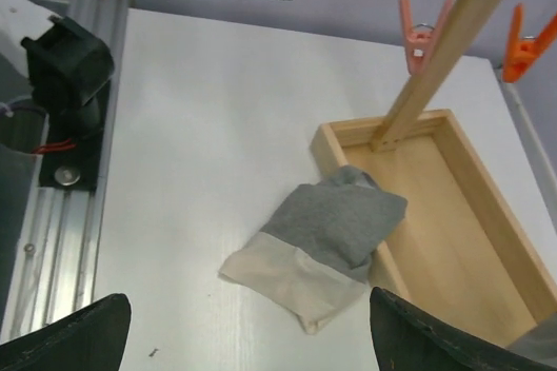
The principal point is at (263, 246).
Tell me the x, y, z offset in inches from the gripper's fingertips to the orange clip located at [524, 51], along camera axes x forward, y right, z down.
5.4, 7.4, -6.1
